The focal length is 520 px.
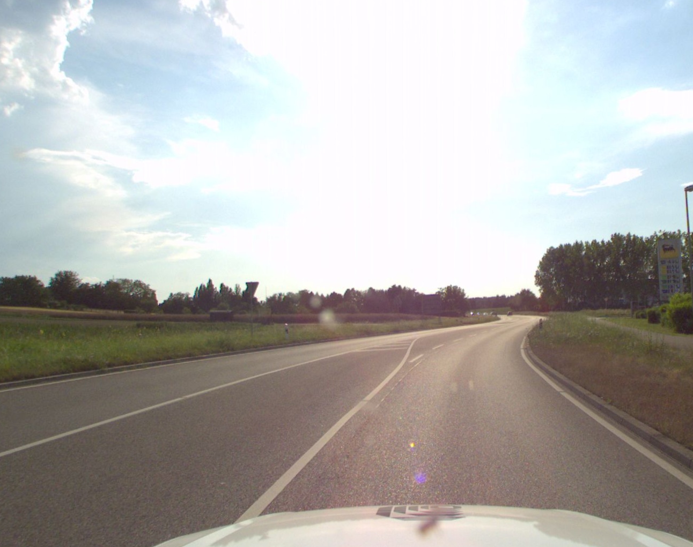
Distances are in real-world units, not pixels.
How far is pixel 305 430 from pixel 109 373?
31.1 ft

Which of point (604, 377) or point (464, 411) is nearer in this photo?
point (464, 411)

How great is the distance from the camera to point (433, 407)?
8.16 metres

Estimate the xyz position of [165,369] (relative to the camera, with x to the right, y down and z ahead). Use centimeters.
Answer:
(-507, 274, 1554)

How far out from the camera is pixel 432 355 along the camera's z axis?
18623 mm

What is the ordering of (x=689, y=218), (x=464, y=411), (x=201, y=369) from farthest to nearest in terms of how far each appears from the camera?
(x=689, y=218) → (x=201, y=369) → (x=464, y=411)

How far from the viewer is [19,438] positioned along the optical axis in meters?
6.93

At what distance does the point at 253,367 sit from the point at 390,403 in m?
7.70

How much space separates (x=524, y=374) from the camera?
1207 centimetres

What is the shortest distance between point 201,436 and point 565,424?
4.74 meters

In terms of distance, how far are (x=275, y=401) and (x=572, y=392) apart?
5430 millimetres

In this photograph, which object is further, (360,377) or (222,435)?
(360,377)

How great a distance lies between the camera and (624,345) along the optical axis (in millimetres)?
16218

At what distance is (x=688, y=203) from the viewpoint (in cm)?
2678

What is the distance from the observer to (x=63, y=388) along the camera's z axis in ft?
38.0

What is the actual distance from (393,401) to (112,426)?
4.19 metres

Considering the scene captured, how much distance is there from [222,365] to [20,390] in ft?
18.6

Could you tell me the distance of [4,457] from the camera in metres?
5.87

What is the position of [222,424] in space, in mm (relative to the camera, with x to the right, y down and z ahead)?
(-1672, 2077, 7365)

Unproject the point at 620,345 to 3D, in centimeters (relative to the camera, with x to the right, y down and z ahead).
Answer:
(886, 229, 1563)

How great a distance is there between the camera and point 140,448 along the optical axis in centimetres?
612

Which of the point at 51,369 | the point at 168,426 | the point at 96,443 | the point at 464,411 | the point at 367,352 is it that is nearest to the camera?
the point at 96,443

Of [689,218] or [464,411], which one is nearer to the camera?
[464,411]
